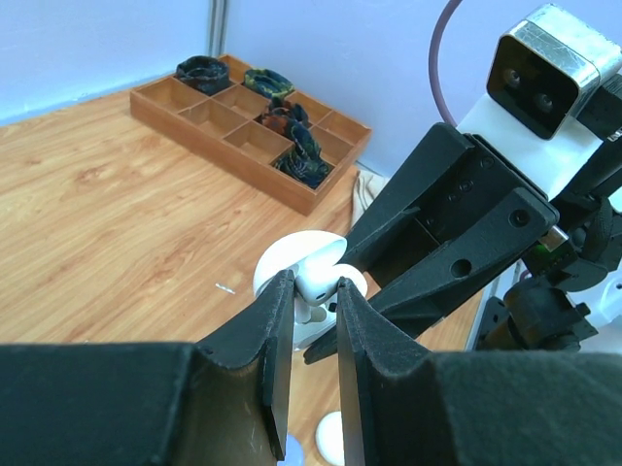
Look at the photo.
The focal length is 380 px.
**Question:** Not the pixel distance, the real one: how far is the spot at pixel (407, 291) from the spot at pixel (339, 22)?
**Answer:** 0.677 meters

**Question:** How far from the camera would you say the spot at pixel (331, 414) is?
**Answer:** 0.386 meters

**Question:** How far is the spot at pixel (450, 191) from me, looking through this camera?
**Answer:** 0.194 meters

**Question:** What's the z-distance of the spot at pixel (339, 22) from the camera?
**Answer:** 0.700 meters

**Question:** Tell me the distance from the viewpoint to the spot at pixel (417, 228).
**Answer:** 0.208 meters

**Question:** Distance of the spot at pixel (501, 47) from the lens?
**Answer:** 0.160 meters

**Question:** Need depth of the spot at pixel (464, 272) from the camera.
**Answer:** 0.173 meters

**Question:** Please give distance of the spot at pixel (450, 191) from the spot at pixel (501, 47).
**Answer:** 0.068 meters

